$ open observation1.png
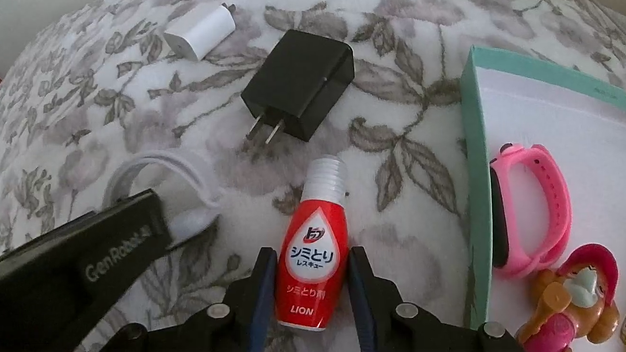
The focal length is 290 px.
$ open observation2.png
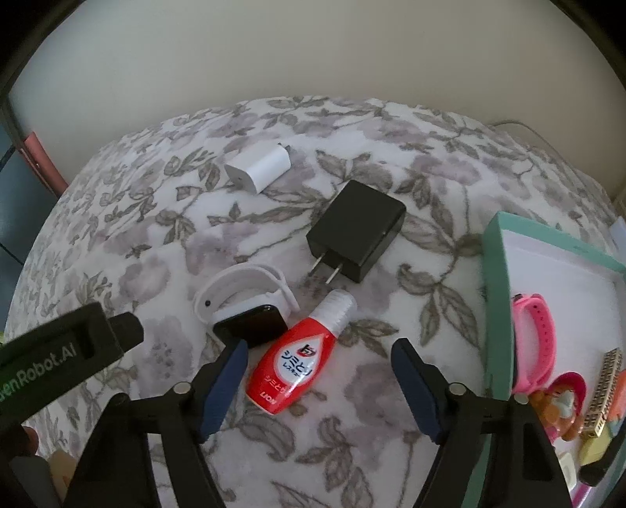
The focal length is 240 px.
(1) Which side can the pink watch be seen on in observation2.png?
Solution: right
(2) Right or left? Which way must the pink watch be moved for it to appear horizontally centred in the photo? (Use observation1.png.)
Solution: left
